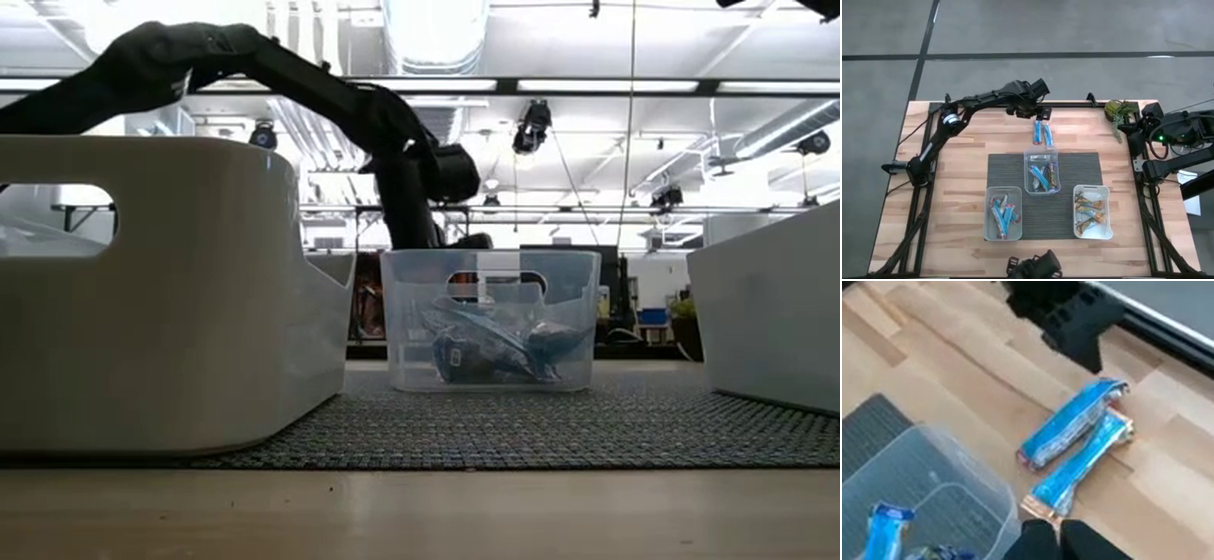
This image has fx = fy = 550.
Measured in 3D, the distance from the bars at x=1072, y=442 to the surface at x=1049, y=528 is 44 centimetres.
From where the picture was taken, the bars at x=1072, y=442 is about 54 centimetres away.
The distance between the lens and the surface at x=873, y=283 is 79 centimetres.
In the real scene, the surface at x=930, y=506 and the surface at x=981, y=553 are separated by 8 centimetres, point to point.
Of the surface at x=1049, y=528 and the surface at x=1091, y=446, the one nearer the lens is the surface at x=1049, y=528.
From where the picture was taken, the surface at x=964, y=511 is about 51 centimetres away.
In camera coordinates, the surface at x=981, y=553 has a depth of 48 centimetres.
